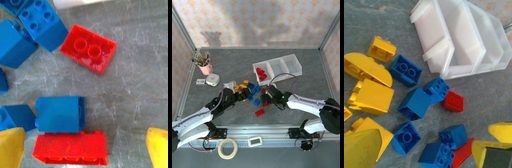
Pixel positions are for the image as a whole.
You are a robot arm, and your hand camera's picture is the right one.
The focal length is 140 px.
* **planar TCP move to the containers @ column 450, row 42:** 0.5 cm to the right; 3.4 cm up
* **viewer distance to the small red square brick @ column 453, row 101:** 27.7 cm
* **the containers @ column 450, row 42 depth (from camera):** 23.5 cm
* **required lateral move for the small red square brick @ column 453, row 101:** right
